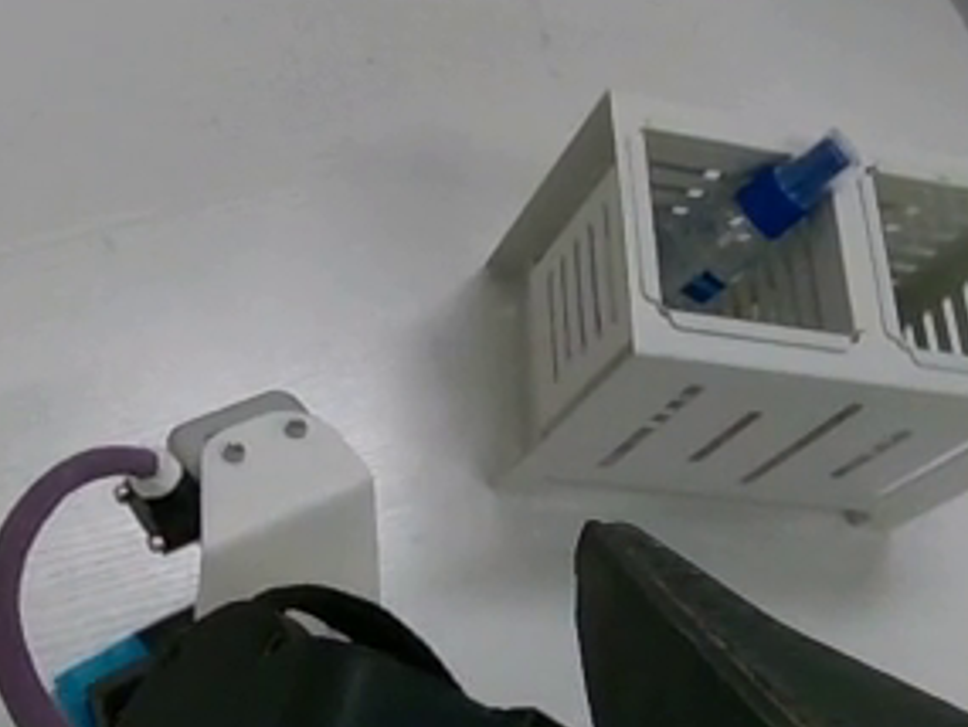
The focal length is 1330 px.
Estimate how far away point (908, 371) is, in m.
0.450
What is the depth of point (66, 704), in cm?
45.8
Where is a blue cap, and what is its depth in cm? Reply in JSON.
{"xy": [776, 198], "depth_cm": 47.6}
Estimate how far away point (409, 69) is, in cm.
61.9
